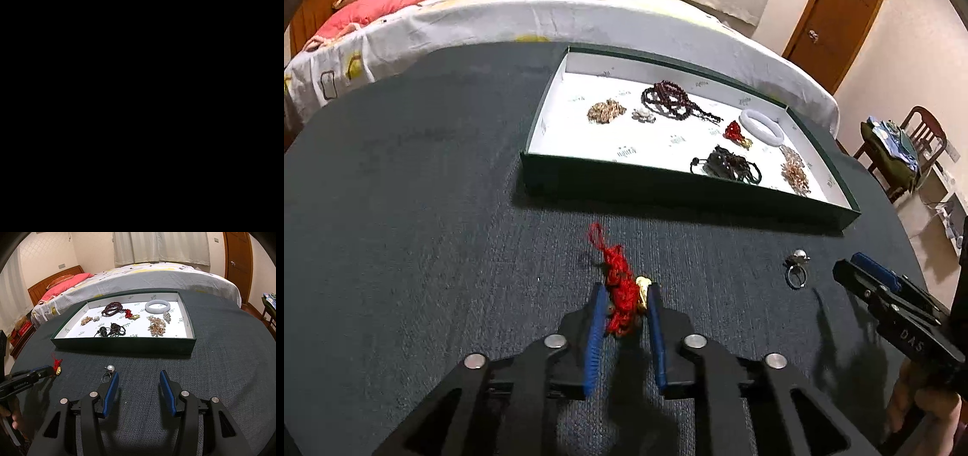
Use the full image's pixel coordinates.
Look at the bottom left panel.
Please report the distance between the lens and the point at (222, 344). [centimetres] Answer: 15.7 centimetres
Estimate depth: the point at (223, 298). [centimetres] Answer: 33.9 centimetres
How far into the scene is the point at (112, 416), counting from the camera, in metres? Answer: 0.112 metres
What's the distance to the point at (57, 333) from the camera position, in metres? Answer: 0.230 metres
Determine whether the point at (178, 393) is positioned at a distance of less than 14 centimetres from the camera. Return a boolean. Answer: True
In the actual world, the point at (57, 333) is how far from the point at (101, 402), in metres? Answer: 0.271 metres
